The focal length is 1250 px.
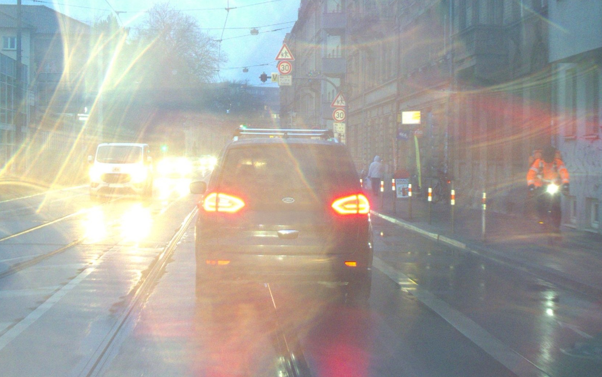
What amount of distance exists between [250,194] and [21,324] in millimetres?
2433

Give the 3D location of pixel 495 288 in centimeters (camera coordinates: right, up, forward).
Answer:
(335, -170, 2165)

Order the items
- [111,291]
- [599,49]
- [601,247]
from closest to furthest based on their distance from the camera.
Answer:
[111,291], [601,247], [599,49]

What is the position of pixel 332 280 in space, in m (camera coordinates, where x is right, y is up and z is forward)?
(0.30, -0.86, 11.91)

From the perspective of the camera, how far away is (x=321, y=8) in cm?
5304

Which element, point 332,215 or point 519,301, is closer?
point 332,215

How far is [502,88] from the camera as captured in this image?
3518cm

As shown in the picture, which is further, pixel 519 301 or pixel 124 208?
pixel 519 301

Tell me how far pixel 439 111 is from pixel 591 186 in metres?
20.5

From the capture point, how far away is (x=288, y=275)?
11869 mm

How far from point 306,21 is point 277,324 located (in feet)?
138

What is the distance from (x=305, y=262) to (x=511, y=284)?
33.1ft

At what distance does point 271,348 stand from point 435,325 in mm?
1573

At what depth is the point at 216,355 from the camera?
38.8 ft

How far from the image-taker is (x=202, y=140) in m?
11.9

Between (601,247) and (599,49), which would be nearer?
(601,247)

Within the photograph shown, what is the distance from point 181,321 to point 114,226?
1087 millimetres

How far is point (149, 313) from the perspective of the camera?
11856 millimetres

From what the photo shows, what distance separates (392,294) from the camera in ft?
38.9

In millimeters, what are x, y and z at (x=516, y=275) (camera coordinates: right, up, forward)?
(3613, -1445, 21065)

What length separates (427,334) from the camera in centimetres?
1164

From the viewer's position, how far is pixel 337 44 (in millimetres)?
53214

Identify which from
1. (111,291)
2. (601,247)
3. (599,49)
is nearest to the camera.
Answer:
(111,291)
